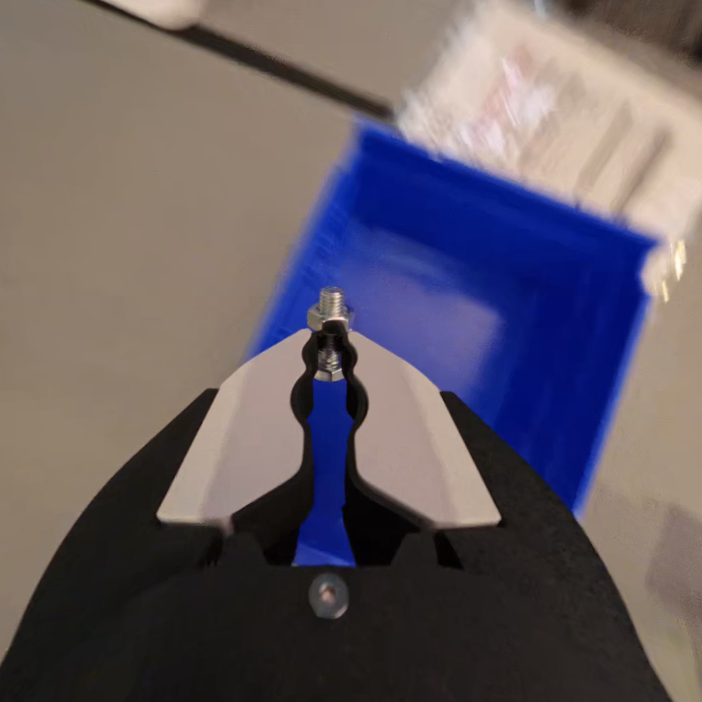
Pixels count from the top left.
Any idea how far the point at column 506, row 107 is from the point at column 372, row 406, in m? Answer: About 0.386m.
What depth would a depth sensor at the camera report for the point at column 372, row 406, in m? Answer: Estimated at 0.089m.
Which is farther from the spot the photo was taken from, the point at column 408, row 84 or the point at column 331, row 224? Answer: The point at column 408, row 84 is further away.
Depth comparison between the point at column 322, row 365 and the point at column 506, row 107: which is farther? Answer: The point at column 506, row 107 is deeper.
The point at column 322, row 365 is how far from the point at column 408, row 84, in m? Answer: I get 0.340m.
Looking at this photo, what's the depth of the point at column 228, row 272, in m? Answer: Approximately 0.304m.
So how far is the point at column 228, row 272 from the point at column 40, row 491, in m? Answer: 0.248m or so.
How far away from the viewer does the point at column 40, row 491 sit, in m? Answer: 0.269m.
